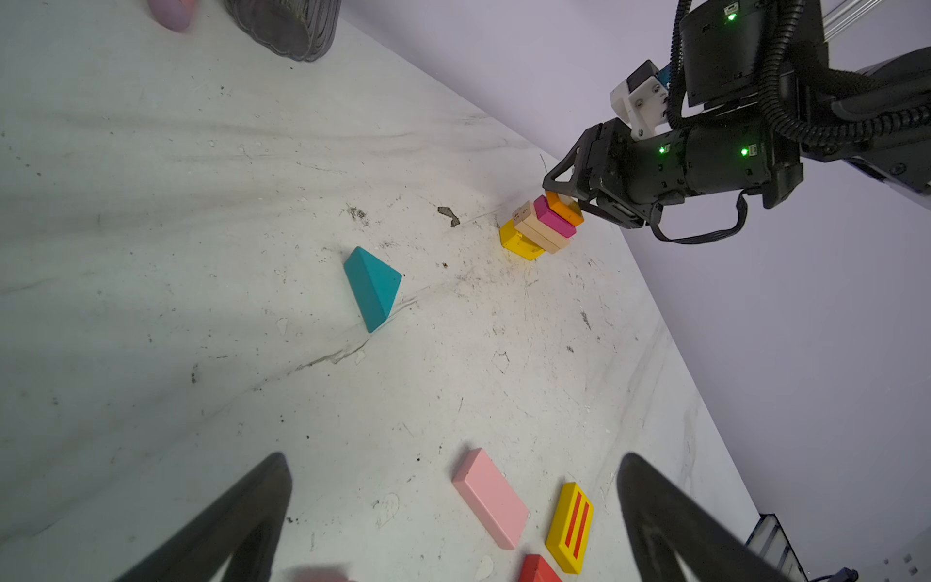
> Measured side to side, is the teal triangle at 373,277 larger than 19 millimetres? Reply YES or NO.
YES.
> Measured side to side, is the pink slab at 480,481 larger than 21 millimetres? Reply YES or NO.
YES.
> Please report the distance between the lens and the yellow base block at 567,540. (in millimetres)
Approximately 265 millimetres.
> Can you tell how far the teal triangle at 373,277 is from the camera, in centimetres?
Approximately 24.4 centimetres.
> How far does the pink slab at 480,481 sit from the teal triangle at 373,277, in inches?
Approximately 6.3 inches.
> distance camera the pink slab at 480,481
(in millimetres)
Approximately 239 millimetres.
